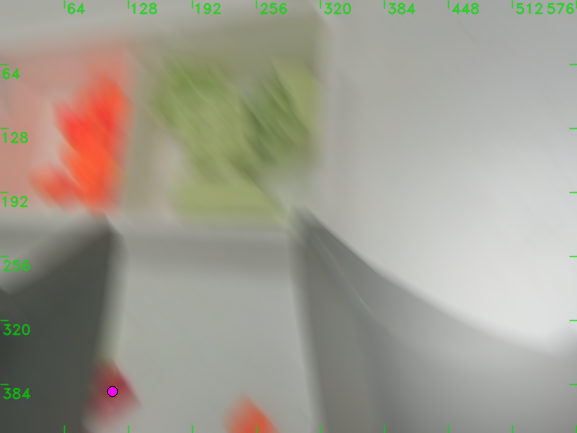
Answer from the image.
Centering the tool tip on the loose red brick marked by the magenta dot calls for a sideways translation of 5.2 centimetres left.
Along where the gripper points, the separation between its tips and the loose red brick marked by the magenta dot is 1.4 centimetres.
